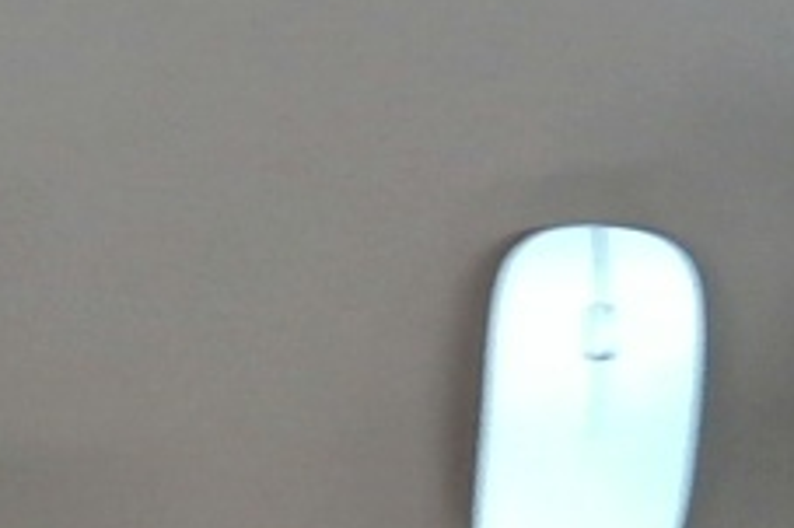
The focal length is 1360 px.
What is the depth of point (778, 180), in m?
0.38
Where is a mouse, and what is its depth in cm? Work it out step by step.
Location: (589, 410)
Edge pixels: (484, 406), (697, 424)
Span in the image = √((697 - 484)² + (424 - 406)²) = 214 px
Actual span ≈ 5.8 cm
Distance from the camera = focal length × actual span / span in the image = 1360 × 5.8 / 214 = 36.9 cm
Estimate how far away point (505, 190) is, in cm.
37.8
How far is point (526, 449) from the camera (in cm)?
37.4
